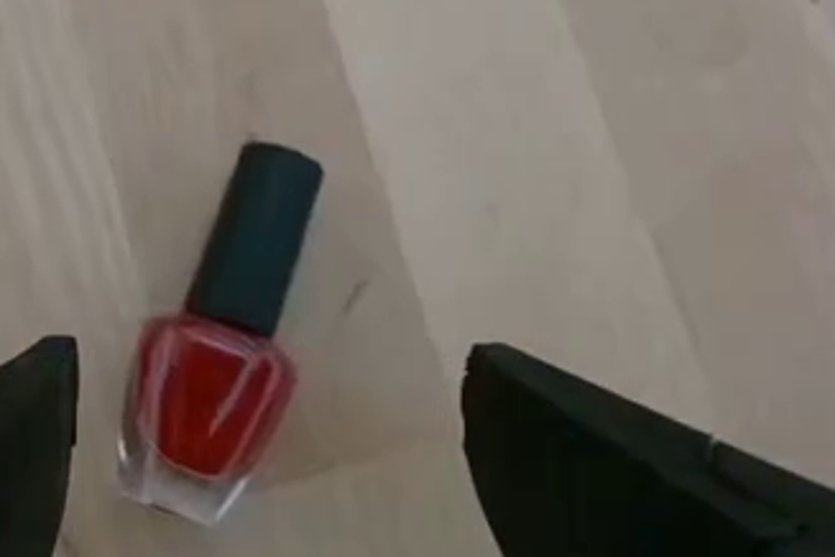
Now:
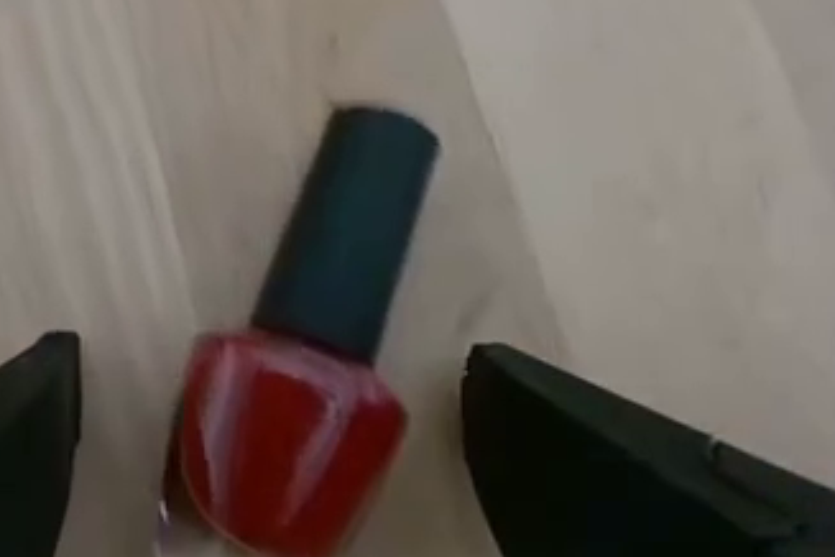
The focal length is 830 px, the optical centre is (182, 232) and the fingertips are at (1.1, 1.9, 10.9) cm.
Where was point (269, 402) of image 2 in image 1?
[199, 369]
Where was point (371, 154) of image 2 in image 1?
[271, 182]
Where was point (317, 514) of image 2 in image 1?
[234, 447]
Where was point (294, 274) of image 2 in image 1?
[215, 275]
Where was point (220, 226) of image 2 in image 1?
[163, 232]
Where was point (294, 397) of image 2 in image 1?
[217, 364]
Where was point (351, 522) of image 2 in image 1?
[256, 449]
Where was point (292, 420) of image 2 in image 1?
[216, 382]
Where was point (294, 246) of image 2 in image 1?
[215, 253]
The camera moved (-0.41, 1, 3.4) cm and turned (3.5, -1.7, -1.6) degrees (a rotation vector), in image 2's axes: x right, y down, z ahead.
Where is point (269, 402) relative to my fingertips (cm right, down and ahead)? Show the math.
Match in image 1: (199, 369)
Lens distortion: small
Without the rotation = (199, 369) rotated by (-3.5, 1.7, 1.6) degrees = (219, 423)
Shift in x = 219 - 269 = -50 px
Pixels from centre = 219 - 182 = 37 px
Depth = (focal length * move right - pixels from centre * move ahead) / shift = (830 * (-0.41) - 37 * 3.4) / (-50) = (-340.3 - 125.8) / (-50) = -466.1 / (-50) = 9.3 cm
Right of the camera = (x - centre x) * depth / focal length = (269 - 182) * 9.3 / 830 = 1.0 cm
Down from the camera = (y - centre y) * depth / focal length = (402 - 232) * 9.3 / 830 = 1.9 cm
Offset = (right, down, depth) - fingertips = (1.0, 1.9, 9.3) - (1.1, 1.9, 10.9) = (-0.1, 0.0, -1.6) cm
If I closed now, would that point be between the fingertips? yes
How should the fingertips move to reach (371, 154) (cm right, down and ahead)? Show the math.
Match in image 1: (271, 182)
Lens distortion: small
Without the rotation = (271, 182) rotated by (-3.5, 1.7, 1.6) degrees = (296, 236)
Shift in y = 236 - 154 = 82 px
Pixels from centre = 236 - 232 = 4 px
Depth = (focal length * move down - pixels from centre * move ahead) / shift = (830 * 1 - 4 * 3.4) / 82 = (830 - 13.6) / 82 = 816.4 / 82 = 10.0 cm
Right of the camera = (x - centre x) * depth / focal length = (371 - 182) * 10.0 / 830 = 2.3 cm
Down from the camera = (y - centre y) * depth / focal length = (154 - 232) * 10.0 / 830 = -0.9 cm
Offset = (right, down, depth) - fingertips = (2.3, -0.9, 10.0) - (1.1, 1.9, 10.9) = (1.2, -2.8, -0.9) cm
If I closed now, would that point be between the fingertips? no
